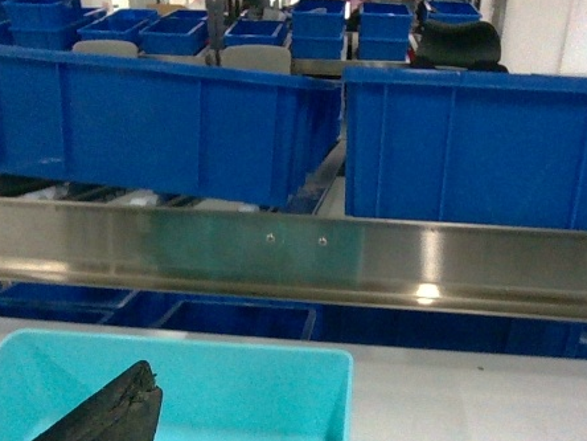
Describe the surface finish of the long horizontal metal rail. smooth and shiny
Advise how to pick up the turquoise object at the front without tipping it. Grip it firmly by its edges and keep it level while lifting slowly.
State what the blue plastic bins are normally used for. They are normally used for storing, sorting and carrying items.
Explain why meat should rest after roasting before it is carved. Resting lets the juices settle back through the meat so it stays moist when cut.
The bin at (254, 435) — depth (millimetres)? Approximately 492 mm.
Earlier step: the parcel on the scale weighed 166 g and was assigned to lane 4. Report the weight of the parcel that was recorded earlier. The parcel weighed 166 g.
